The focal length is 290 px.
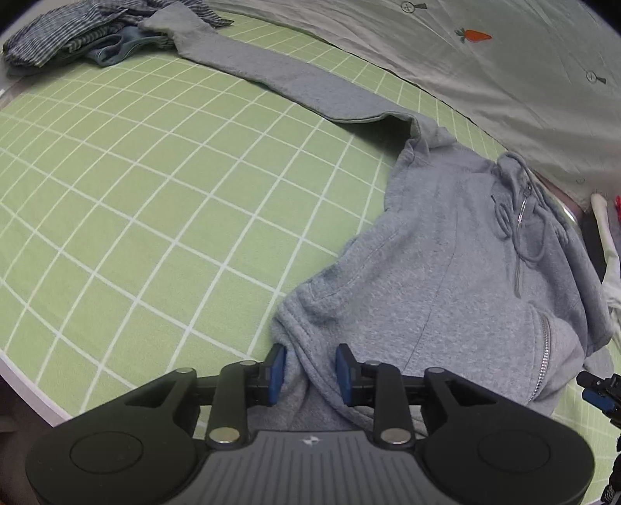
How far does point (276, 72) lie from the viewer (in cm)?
31.1

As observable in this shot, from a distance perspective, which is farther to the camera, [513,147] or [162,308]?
[513,147]

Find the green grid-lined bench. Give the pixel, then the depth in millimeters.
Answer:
(155, 186), 184 millimeters

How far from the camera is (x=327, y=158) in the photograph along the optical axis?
0.25 meters

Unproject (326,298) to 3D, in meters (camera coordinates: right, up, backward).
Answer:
(0.009, -0.008, -0.156)

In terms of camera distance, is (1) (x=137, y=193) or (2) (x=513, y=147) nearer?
(1) (x=137, y=193)

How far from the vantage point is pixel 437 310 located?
0.18 m

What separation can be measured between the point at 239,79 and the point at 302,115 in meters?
0.10

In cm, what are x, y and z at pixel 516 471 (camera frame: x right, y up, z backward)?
(4.3, -4.0, -3.9)

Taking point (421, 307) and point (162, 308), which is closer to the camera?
point (162, 308)

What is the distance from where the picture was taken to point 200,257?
17.3 cm

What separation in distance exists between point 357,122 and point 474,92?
0.40m

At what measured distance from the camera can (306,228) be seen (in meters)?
0.21

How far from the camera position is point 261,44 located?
0.35m

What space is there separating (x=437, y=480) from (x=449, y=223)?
0.821 ft

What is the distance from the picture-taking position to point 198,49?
0.29 metres

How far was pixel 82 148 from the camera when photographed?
176 mm

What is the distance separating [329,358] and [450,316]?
0.09 meters
